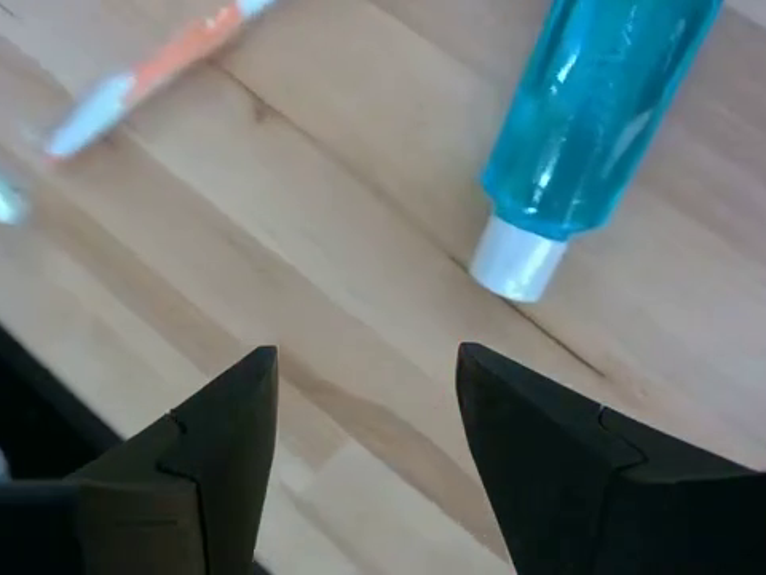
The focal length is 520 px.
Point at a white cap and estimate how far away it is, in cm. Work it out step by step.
Pixel: (517, 261)
Opposite edges: (479, 245), (549, 277)
Size in pixels = √((549 - 479)² + (277 - 245)²) = 77 px
Physical size ≈ 2.1 cm
Distance = focal length × physical size / size in pixels = 520 × 2.1 / 77 = 14.2 cm
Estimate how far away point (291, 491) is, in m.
0.234
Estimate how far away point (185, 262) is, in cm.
22.1
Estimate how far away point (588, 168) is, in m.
0.134
